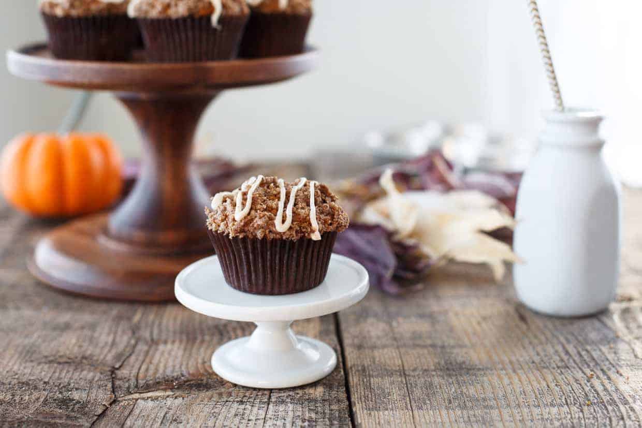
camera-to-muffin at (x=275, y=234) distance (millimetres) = 655
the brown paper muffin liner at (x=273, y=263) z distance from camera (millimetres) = 662
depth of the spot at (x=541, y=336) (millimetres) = 756
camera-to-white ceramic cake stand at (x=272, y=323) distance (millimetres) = 689
